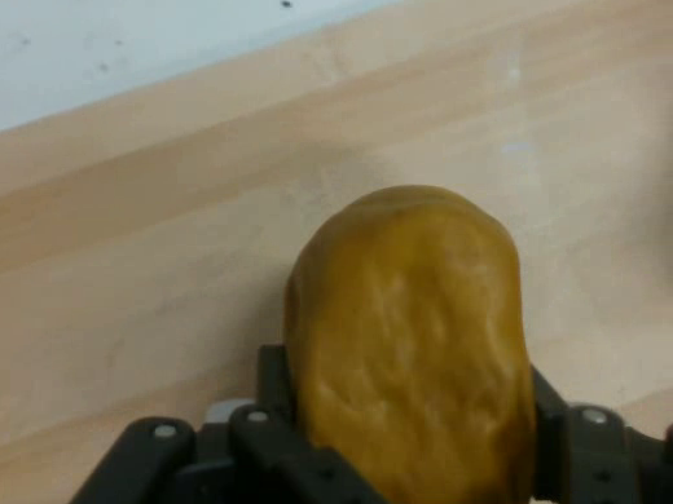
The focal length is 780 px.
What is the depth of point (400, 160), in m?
0.242
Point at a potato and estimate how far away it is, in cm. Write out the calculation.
Position in the image: (407, 335)
Endpoints: (288, 362), (524, 338)
Span in pixels = √((524 − 288)² + (362 − 338)²) = 237 px
True span ≈ 4.4 cm
Depth = focal length × true span / span in pixels = 780 × 4.4 / 237 = 14.5 cm
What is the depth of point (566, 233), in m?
0.239
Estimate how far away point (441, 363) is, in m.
0.141
